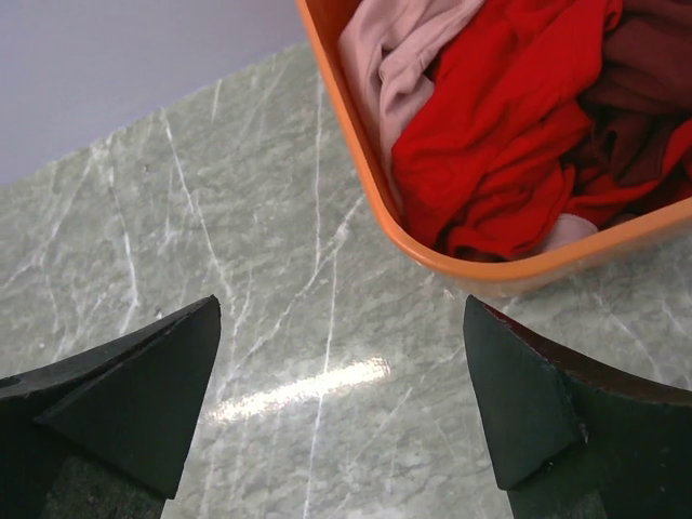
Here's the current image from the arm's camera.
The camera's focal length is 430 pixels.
Someone facing the camera is told to glance toward the cloth located at [483, 181]. With 12 o'clock straight ahead, should they glance nearer 9 o'clock or 3 o'clock? Answer in JSON. -> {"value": "9 o'clock"}
Would a gripper entering from the left border of the photo reach the fabric located at [638, 102] sooner than one entering from the right border? Answer in JSON. -> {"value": "no"}
Which side edge of the image, left or right, would the fabric located at [638, 102] reach if pushed sideways along the longest route out? Answer in JSON. -> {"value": "left"}
